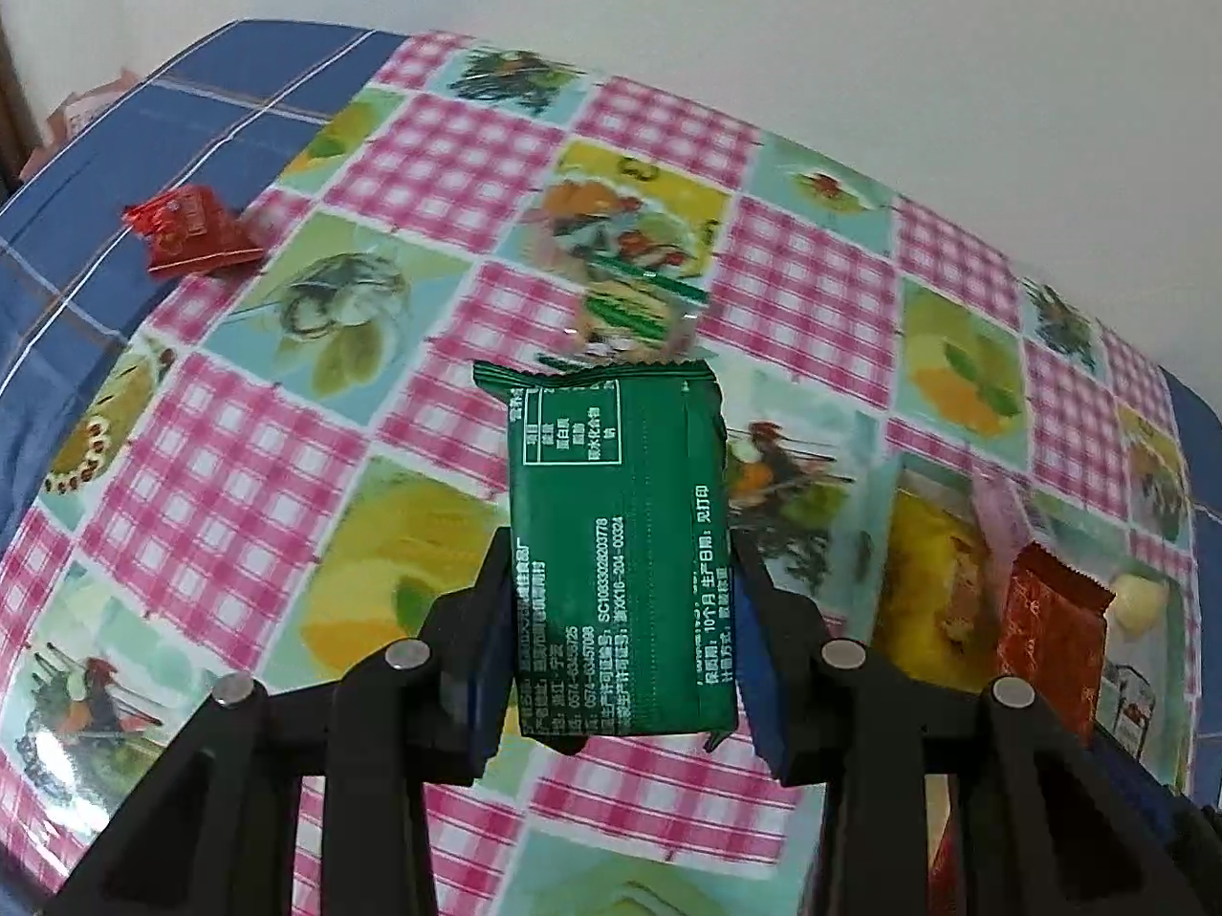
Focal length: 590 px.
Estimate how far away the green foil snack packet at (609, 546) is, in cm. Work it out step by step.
Physical size ≈ 3.8 cm
Endpoints: (515, 550), (728, 541)
Apparent size = sqrt((728 - 515)^2 + (550 - 541)^2) = 213 px
Distance = focal length * physical size / apparent size = 590 * 3.8 / 213 = 10.5 cm
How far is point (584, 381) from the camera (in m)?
0.113
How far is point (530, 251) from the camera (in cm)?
33.0
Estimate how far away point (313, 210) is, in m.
0.321
